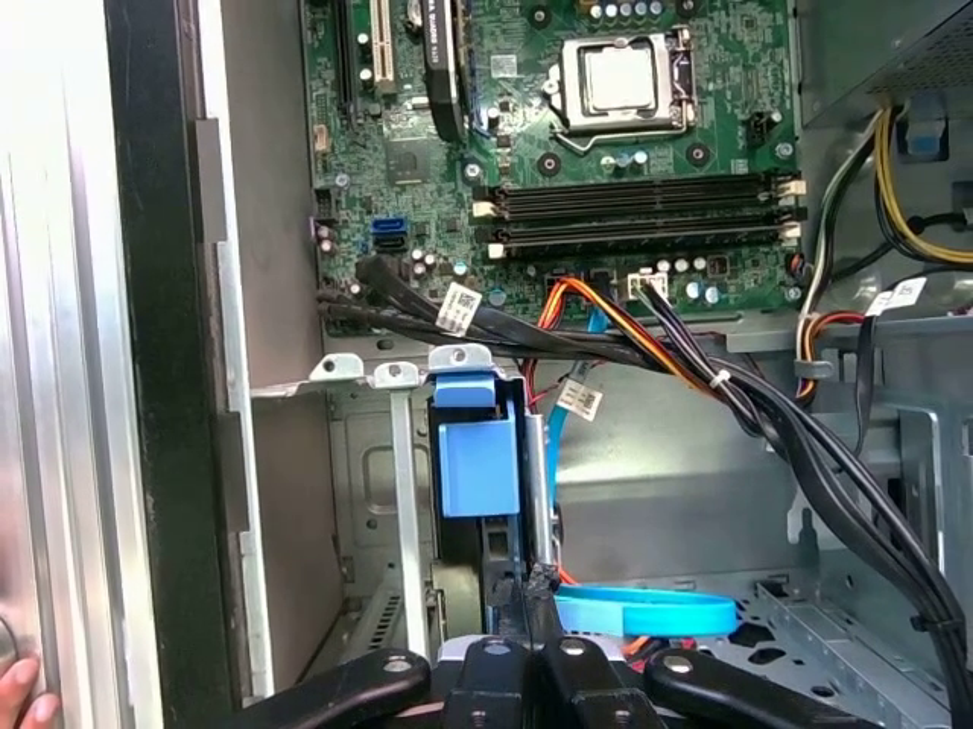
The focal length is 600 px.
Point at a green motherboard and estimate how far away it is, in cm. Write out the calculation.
Location: (386, 166)
Edge pixels: (313, 159), (795, 159)
Size in the image = 795 - 313 = 482 px
True size ~ 24.5 cm
Distance = focal length * true size / size in the image = 600 * 24.5 / 482 = 30.5 cm
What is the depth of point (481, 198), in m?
0.295
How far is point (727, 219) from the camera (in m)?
0.295
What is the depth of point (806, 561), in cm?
32.4
